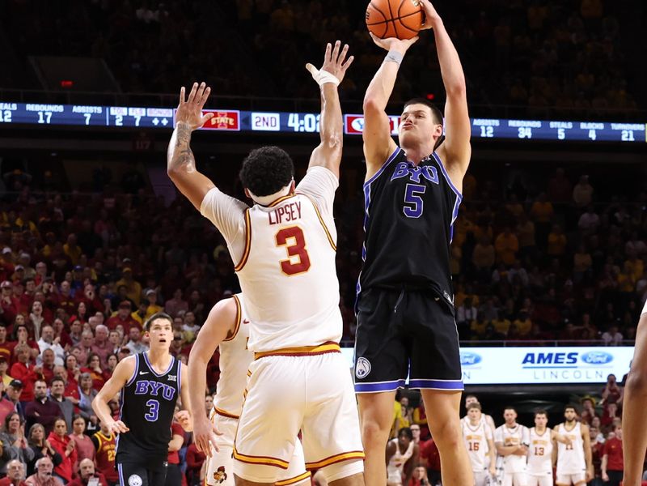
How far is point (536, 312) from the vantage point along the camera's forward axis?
67.2ft

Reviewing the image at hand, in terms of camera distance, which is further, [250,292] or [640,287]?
[640,287]

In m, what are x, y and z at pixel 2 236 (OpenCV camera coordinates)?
(-5.66, -0.11, 17.55)

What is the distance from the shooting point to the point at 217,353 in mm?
16406

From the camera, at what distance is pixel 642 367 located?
10.5 feet

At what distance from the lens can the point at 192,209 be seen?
68.3 feet

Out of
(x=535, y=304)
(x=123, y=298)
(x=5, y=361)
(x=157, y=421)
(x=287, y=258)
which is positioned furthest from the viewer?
(x=535, y=304)

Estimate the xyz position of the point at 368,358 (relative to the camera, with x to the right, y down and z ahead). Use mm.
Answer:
(231, 593, 5125)

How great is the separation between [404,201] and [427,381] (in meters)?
0.95

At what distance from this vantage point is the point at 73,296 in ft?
52.7

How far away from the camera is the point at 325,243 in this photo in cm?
487

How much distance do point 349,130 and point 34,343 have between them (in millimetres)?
8009

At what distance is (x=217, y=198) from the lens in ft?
16.1

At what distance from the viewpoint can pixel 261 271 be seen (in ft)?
15.6

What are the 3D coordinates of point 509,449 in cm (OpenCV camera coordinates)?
(304, 338, 1634)

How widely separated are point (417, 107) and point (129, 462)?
13.8 feet

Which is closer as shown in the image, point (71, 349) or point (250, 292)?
point (250, 292)

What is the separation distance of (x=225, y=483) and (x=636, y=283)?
16.4 m

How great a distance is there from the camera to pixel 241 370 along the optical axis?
22.8 feet

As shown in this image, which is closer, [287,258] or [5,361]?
[287,258]

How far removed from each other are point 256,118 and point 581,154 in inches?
350

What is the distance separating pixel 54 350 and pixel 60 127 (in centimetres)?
697

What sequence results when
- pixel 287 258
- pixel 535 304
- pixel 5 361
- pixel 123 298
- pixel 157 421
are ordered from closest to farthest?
1. pixel 287 258
2. pixel 157 421
3. pixel 5 361
4. pixel 123 298
5. pixel 535 304
